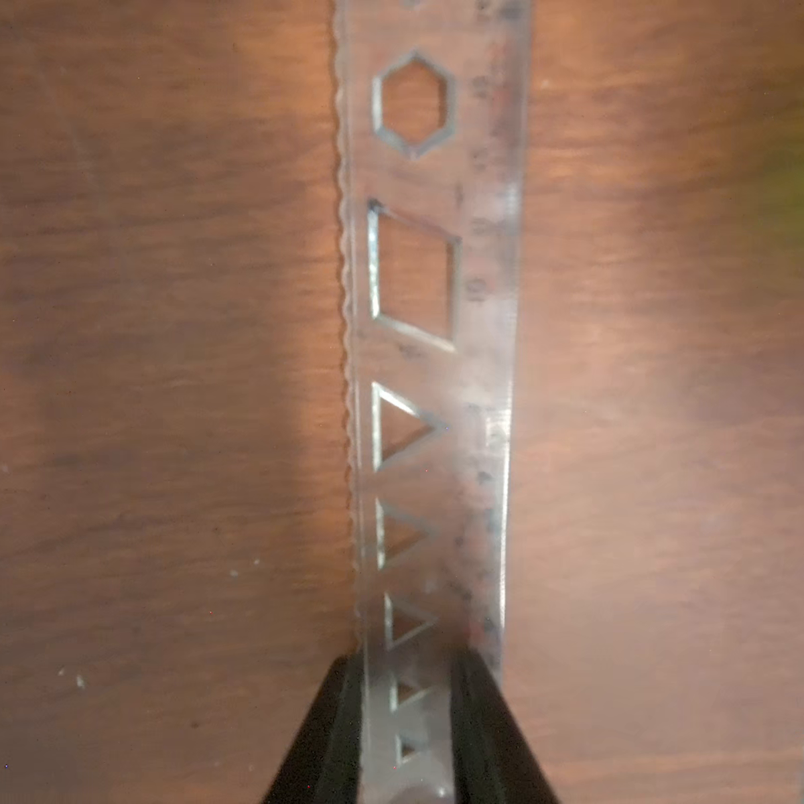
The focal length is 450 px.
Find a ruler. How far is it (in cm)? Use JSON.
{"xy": [417, 366], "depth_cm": 8.3}
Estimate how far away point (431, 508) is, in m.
0.089
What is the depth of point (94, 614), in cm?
9.7
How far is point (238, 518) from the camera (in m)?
0.091
